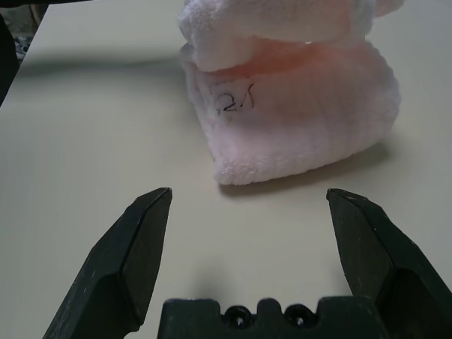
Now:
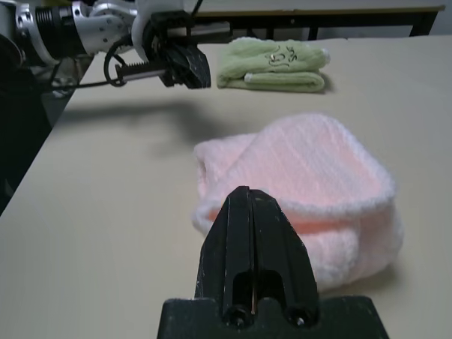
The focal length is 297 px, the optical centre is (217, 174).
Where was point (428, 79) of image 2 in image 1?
out of view
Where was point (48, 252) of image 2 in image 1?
[40, 163]
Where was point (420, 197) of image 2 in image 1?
[409, 90]
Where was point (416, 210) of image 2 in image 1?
[406, 100]
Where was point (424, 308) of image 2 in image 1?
[418, 176]
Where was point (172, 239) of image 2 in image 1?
[167, 142]
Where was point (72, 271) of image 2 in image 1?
[68, 177]
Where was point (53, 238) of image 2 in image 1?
[43, 152]
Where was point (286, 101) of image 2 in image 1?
hidden
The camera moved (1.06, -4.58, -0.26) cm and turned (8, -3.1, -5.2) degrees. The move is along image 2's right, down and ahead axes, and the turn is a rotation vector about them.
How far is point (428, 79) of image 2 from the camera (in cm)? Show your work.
Match in image 1: out of view, so can't triangulate
Depth by eye ≈ 53.8 cm
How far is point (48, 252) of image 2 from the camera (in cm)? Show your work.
Match in image 1: (40, 163)
Lens distortion: small
With the camera's turn undone = (40, 163) rotated by (-8, 3.1, 5.2) degrees = (61, 189)
Disparity in y = 189 − 252 = -63 px
Pixels from centre = 189 − 174 = 15 px
Depth = (focal length × move down − pixels from centre × move ahead) ÷ disparity = (297 × (-4.58) − 15 × (-0.26)) ÷ (-63) = (-1360.26 − (-3.9)) ÷ (-63) = -1356.36 ÷ (-63) = 21.5 cm
